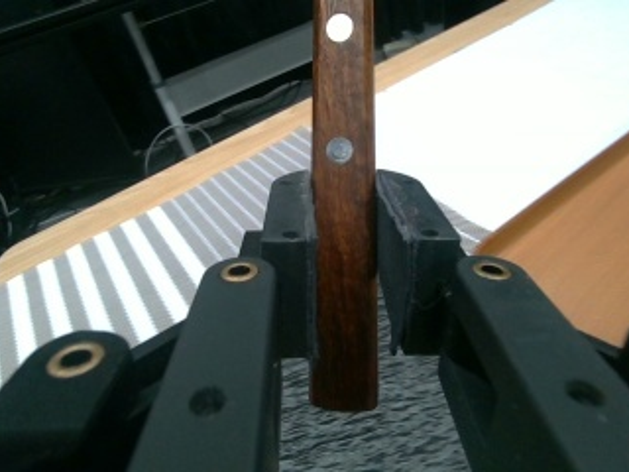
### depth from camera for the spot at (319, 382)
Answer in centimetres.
The spot at (319, 382) sits about 10.1 centimetres away.

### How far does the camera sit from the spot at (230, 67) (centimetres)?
169.3 centimetres or so.

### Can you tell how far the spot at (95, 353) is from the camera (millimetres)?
The camera is 62 millimetres from the spot at (95, 353).

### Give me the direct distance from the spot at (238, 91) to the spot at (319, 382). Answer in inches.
Estimated: 70.2 inches.

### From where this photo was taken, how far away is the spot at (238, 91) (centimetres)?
Around 174.2 centimetres.

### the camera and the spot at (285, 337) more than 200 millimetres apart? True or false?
False

